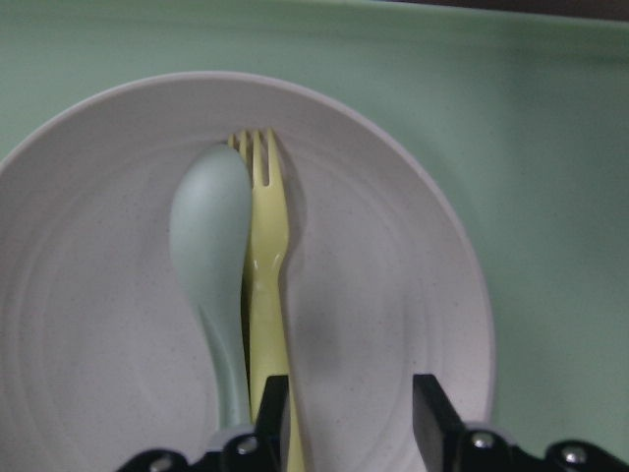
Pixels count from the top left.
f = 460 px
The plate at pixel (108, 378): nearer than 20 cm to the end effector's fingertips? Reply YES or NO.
YES
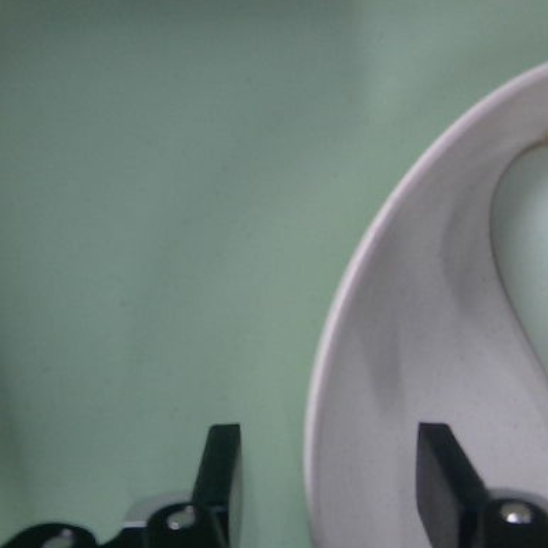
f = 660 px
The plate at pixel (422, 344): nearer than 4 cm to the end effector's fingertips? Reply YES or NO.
NO
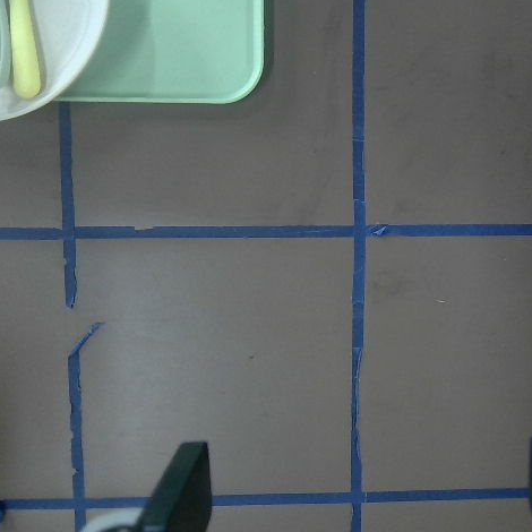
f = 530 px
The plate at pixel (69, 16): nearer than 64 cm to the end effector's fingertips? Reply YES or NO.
YES
